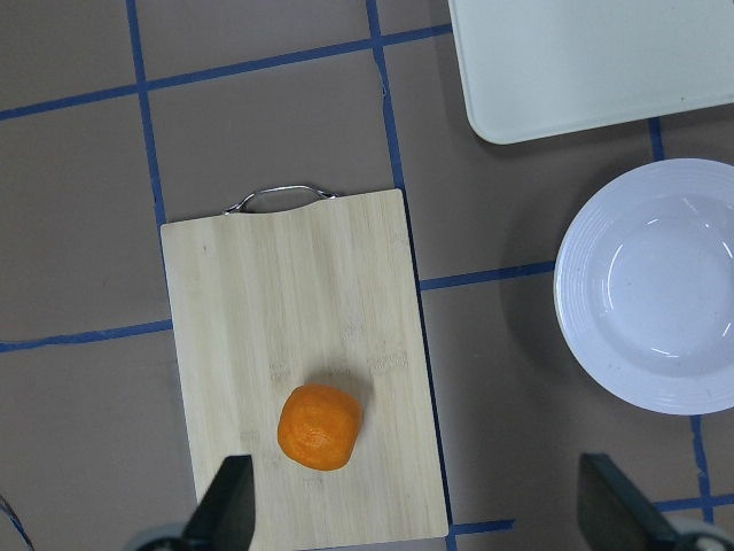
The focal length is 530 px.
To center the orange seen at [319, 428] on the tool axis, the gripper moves 5.7 centimeters left and 10.1 centimeters down.
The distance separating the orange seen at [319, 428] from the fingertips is 29.8 centimeters.
